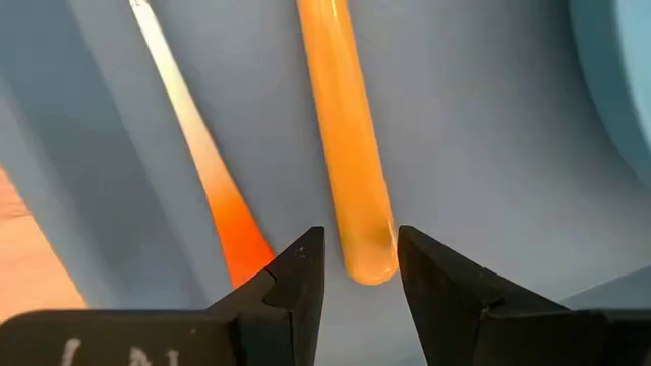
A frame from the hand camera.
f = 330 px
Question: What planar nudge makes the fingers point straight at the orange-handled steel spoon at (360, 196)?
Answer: In the wrist camera view, aligning the jaws with the orange-handled steel spoon at (360, 196) takes a move of 0.1cm right and 1.3cm up.

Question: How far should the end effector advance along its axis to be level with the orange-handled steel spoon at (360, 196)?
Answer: The remaining forward travel before the fingers are even with the orange-handled steel spoon at (360, 196) is 0.9cm.

